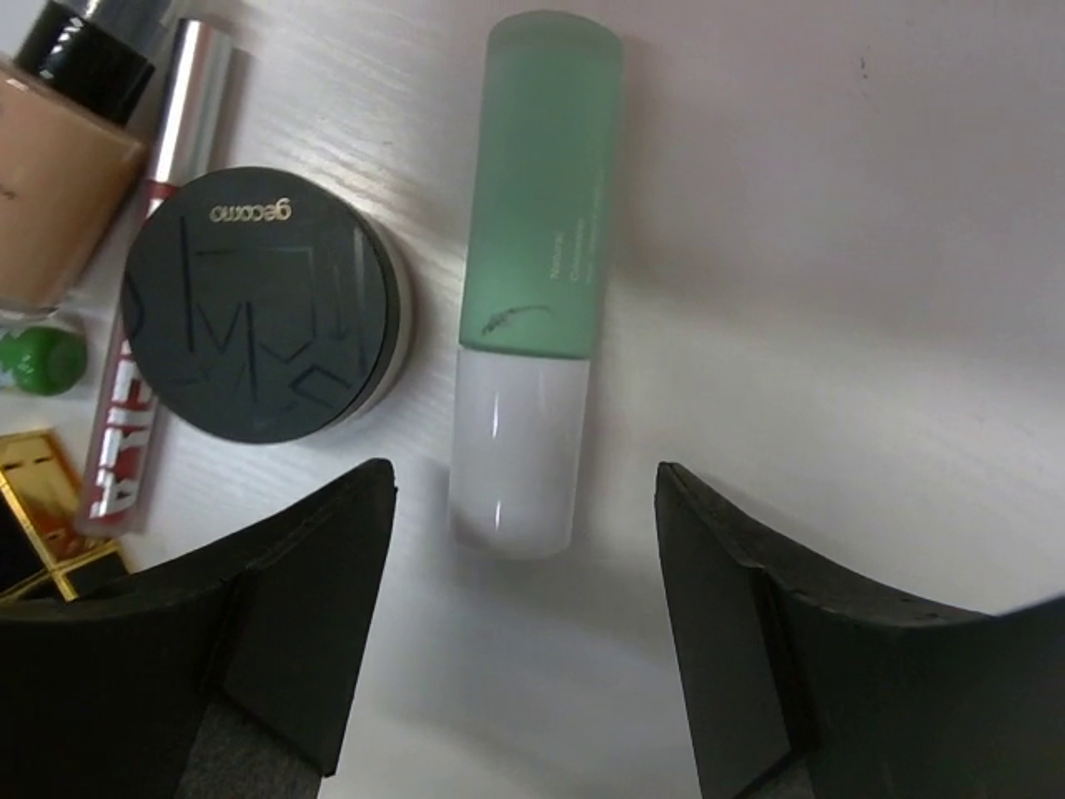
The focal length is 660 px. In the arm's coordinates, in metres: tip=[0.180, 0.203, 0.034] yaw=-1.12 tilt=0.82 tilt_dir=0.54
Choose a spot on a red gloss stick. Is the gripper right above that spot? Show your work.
Red gloss stick: pixel (127, 411)
Where the gripper would land: (521, 478)
Offset right in the picture ≈ -0.102 m
Offset up in the picture ≈ 0.014 m
Picture right, in the arm's axes = (cos(yaw), sin(yaw)) = (cos(-1.12), sin(-1.12)) = (0.436, -0.900)
Picture up, in the arm's axes = (-sin(yaw), cos(yaw)) = (0.900, 0.436)
Move = offset right × picture right + offset up × picture up = -0.102 × (0.436, -0.900) + 0.014 × (0.900, 0.436) = (-0.032, 0.098) m
Target = tip + move = (0.180, 0.203) + (-0.032, 0.098) = (0.148, 0.301) m
Length of the move = √((-0.032)² + 0.098²) = 0.103 m
Lined up (within 0.02 m)? 0.103 ≥ 0.02, so no
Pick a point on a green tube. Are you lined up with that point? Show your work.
Green tube: pixel (553, 82)
Where the gripper would land: (521, 478)
Offset right in the picture ≈ 0.008 m
Offset up in the picture ≈ 0.087 m
Picture right, in the arm's axes = (cos(yaw), sin(yaw)) = (cos(-1.12), sin(-1.12)) = (0.436, -0.900)
Picture up, in the arm's axes = (-sin(yaw), cos(yaw)) = (0.900, 0.436)
Move = offset right × picture right + offset up × picture up = 0.008 × (0.436, -0.900) + 0.087 × (0.900, 0.436) = (0.082, 0.031) m
Target = tip + move = (0.180, 0.203) + (0.082, 0.031) = (0.262, 0.234) m
Length of the move = √(0.082² + 0.031²) = 0.088 m
Lined up (within 0.02 m)? 0.088 ≥ 0.02, so no
